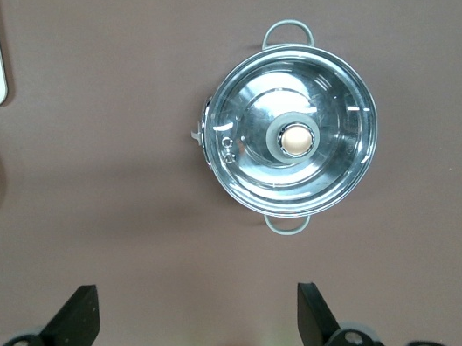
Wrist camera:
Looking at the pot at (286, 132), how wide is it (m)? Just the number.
0.240

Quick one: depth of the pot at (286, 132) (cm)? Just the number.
42.3

